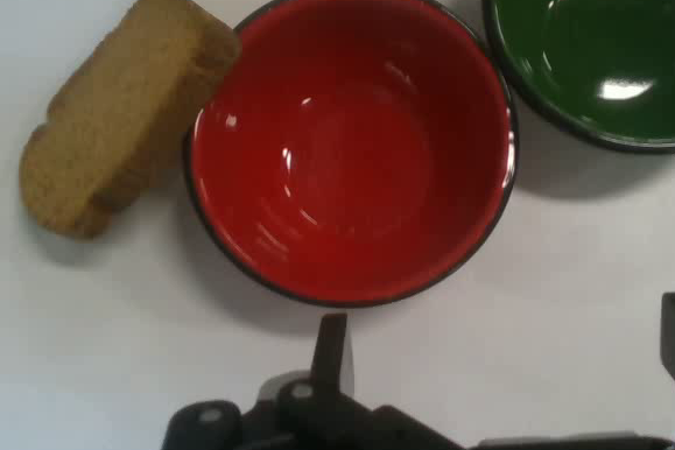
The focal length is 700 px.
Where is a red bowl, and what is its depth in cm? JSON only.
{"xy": [350, 142], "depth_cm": 37.8}
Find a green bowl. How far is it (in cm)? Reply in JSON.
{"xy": [618, 32], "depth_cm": 38.5}
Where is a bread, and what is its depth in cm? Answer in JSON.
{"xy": [115, 125], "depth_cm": 33.7}
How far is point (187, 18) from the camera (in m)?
0.328
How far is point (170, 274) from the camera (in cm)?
37.7
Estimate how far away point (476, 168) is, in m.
0.348
